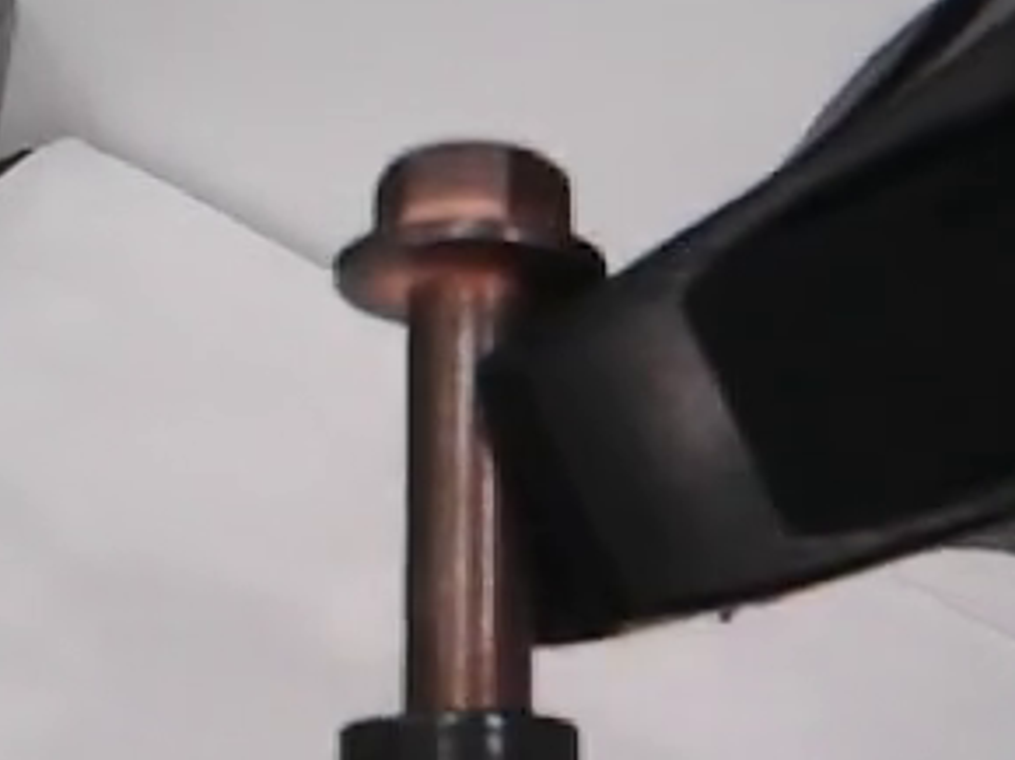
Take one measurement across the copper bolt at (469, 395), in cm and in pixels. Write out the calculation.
Actual size: about 4.2 cm
Edges: (469, 145), (469, 709)
Size in the image = 709 - 145 = 564 px
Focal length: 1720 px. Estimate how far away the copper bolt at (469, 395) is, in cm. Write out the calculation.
Distance = focal length * actual size / size in the image = 1720 * 4.2 / 564 = 12.8 cm
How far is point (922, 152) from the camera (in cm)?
12.8
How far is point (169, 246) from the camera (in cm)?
76.0
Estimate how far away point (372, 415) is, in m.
0.707
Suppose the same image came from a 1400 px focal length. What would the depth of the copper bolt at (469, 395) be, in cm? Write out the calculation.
Distance = focal length * actual size / size in the image = 1400 * 4.2 / 564 = 10.4 cm
